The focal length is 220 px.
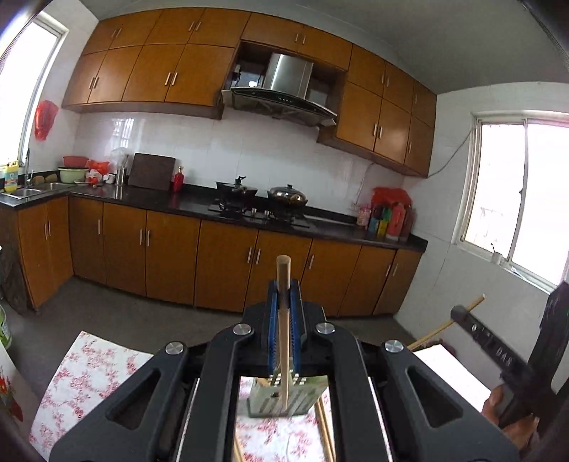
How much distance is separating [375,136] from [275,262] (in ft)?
4.231

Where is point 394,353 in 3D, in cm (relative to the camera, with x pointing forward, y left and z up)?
(6.1, -3.9, -4.3)

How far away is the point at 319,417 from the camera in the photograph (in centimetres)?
33.4

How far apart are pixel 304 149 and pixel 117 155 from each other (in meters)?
1.699

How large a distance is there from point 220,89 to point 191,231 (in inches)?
39.12

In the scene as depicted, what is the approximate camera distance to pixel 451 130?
1.466m

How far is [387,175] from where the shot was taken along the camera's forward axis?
209.8 cm

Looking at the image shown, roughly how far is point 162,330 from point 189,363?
4.803ft

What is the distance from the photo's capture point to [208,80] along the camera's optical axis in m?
1.210

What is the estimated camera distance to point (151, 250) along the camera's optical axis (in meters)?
1.261

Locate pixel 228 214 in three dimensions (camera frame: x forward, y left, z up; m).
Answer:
(1.399, 0.364, 0.108)

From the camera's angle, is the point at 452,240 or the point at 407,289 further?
the point at 407,289

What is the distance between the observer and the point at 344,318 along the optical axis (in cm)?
181.8

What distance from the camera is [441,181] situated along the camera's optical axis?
5.364ft

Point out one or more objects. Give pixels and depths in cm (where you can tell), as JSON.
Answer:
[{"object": "pale green perforated utensil holder", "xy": [302, 399], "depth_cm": 31.2}, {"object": "floral cloth", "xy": [92, 369]}, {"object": "wooden chopstick", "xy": [283, 320]}]

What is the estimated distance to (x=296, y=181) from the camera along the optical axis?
1.921m

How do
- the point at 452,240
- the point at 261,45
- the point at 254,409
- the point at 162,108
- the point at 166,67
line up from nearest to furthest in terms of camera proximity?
the point at 254,409 < the point at 166,67 < the point at 261,45 < the point at 162,108 < the point at 452,240

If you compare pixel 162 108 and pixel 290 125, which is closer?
pixel 162 108
